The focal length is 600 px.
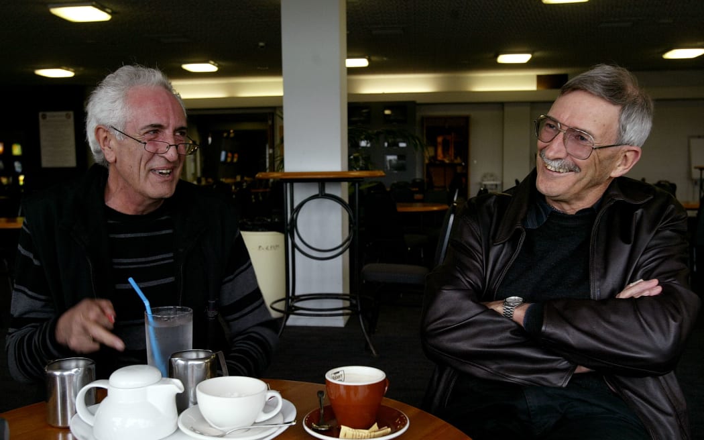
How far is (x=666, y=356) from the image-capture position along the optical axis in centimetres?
142

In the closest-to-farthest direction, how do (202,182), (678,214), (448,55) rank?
(678,214), (448,55), (202,182)

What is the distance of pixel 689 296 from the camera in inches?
60.1

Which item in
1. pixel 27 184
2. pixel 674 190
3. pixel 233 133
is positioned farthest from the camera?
pixel 233 133

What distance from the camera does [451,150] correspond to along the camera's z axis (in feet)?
39.9

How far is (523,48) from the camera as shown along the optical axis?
8820 millimetres

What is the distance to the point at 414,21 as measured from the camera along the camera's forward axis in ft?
23.2

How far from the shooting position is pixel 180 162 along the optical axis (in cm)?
167

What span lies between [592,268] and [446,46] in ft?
24.8

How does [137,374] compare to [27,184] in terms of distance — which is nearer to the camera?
[137,374]

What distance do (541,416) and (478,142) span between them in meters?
11.0

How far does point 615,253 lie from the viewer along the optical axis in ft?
5.32

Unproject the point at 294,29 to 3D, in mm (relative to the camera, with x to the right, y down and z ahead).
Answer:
(-453, -1485, 4715)

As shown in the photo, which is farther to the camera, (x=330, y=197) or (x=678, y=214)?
(x=330, y=197)

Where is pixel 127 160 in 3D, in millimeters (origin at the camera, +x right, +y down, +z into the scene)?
(-606, -160, 1626)

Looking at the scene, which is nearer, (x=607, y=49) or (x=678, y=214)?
(x=678, y=214)

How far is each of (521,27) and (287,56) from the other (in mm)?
3876

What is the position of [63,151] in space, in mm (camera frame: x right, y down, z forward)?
(-5814, -1371, 12156)

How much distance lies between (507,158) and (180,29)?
6842 millimetres

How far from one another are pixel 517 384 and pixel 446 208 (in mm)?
5147

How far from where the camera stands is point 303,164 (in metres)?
4.72

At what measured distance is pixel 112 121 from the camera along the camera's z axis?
1629 mm

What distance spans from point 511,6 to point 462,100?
16.6 ft
